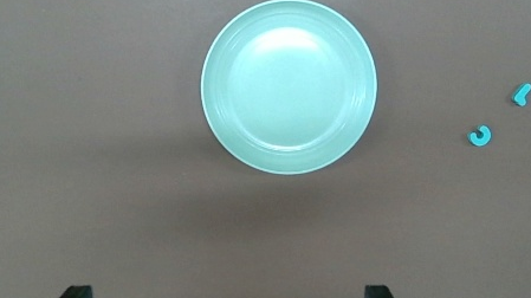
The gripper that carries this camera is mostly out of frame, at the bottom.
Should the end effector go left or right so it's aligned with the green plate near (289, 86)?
Right
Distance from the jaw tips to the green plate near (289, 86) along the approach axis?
37 centimeters
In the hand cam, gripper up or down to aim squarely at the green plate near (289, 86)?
Up
